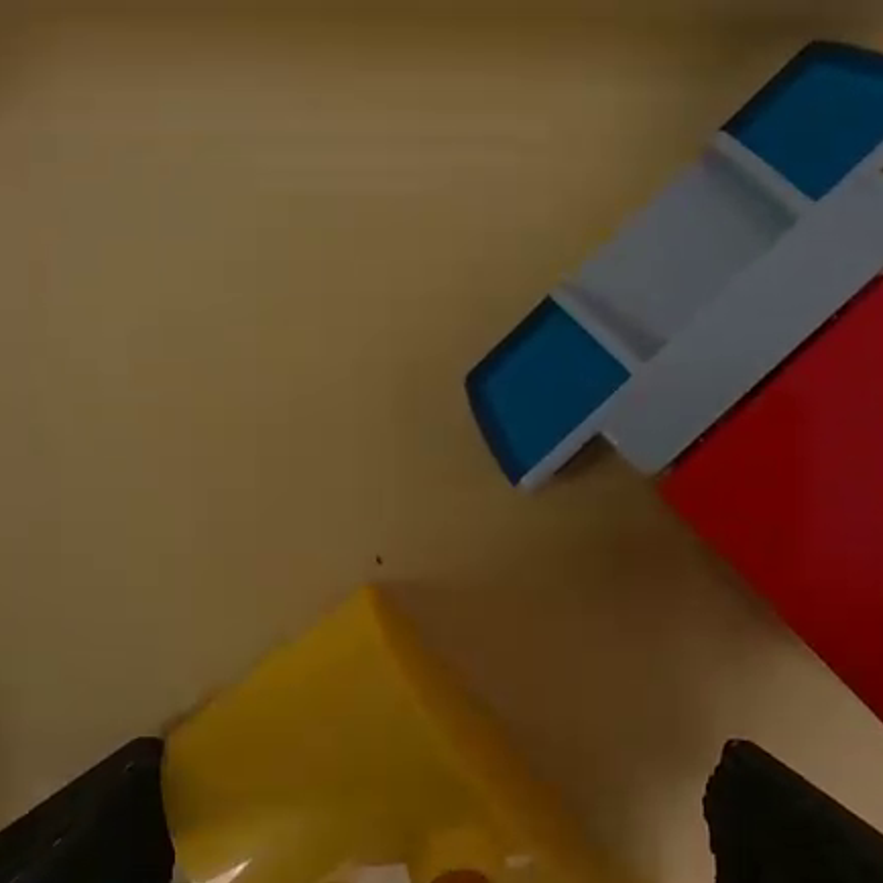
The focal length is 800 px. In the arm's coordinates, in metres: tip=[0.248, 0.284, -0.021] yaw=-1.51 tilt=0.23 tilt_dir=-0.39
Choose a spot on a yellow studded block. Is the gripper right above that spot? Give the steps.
Yellow studded block: at (357, 784)
Where the gripper would land: (440, 784)
Error right in the picture ≈ -0.011 m
Error up in the picture ≈ 0.008 m
Picture right, in the arm's axes = (cos(yaw), sin(yaw)) = (cos(-1.51), sin(-1.51)) = (0.061, -0.998)
Picture up, in the arm's axes = (-sin(yaw), cos(yaw)) = (0.998, 0.061)
Move = error right * picture right + error up * picture up = -0.011 * (0.061, -0.998) + 0.008 * (0.998, 0.061) = (0.007, 0.011) m
New position = tip + move = (0.248, 0.284) + (0.007, 0.011) = (0.255, 0.295) m
Length of the move = sqrt(0.007^2 + 0.011^2) = 0.013 m
Lined up (within 0.02 m)? 0.013 < 0.02, so yes
